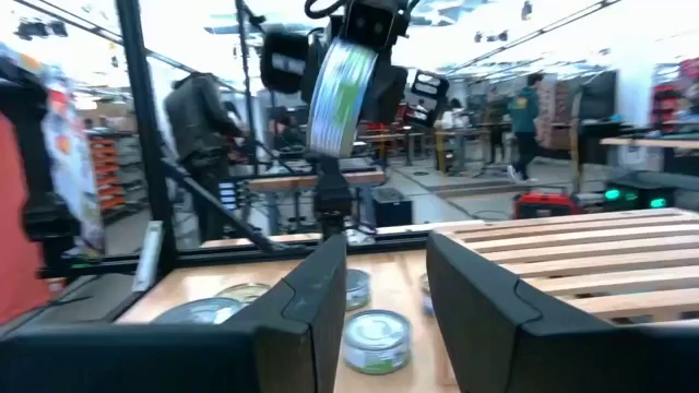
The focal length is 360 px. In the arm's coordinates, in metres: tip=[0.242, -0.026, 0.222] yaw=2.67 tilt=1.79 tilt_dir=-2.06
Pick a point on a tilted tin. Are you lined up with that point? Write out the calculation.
Tilted tin: at (344, 93)
Spot straight below the gripper: below the image
Error right in the image ≈ -0.008 m
Error up in the image ≈ 0.191 m
Image right, in the arm's axes = (cos(yaw), sin(yaw)) = (cos(2.67), sin(2.67)) = (-0.891, 0.454)
Image up, in the arm's axes = (-sin(yaw), cos(yaw)) = (-0.454, -0.891)
Move = error right × image right + error up × image up = -0.008 × (-0.891, 0.454) + 0.191 × (-0.454, -0.891) = (-0.080, -0.174) m
Target = tip + move = (0.242, -0.026) + (-0.080, -0.174) = (0.162, -0.200) m
Distance to move = √((-0.080)² + (-0.174)²) = 0.192 m
Lined up (within 0.02 m)? 0.192 ≥ 0.02, so no
